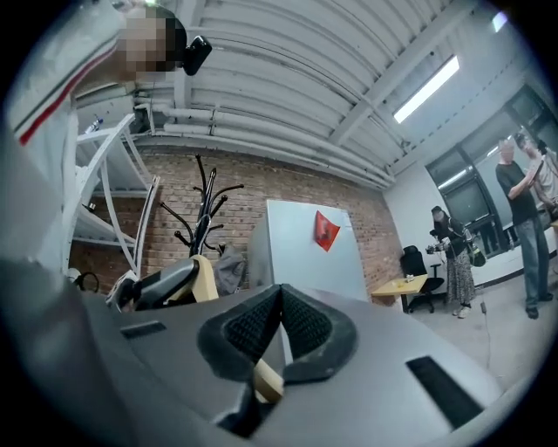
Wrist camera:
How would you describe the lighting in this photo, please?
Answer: Bright indoor lighting from ceiling lights
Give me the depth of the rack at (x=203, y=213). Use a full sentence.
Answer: The camera is separated from the rack at (x=203, y=213) by 1.8 feet.
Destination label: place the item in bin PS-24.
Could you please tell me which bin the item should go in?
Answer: Bin PS-24
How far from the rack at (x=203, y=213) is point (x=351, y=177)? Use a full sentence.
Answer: A string stretched from point (x=351, y=177) to the rack at (x=203, y=213) would measure 7.6 feet.
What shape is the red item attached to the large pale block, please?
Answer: It is roughly a four-sided diamond shape.
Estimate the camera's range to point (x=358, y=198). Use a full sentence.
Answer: The distance from the camera to point (x=358, y=198) comes out to 6.7 feet.
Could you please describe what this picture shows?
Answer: A fisheye view from a gripper shows a room with brick walls, a white beamed ceiling, a dark coat stand, a pale cabinet-like block with a red item on it, and several people standing around.
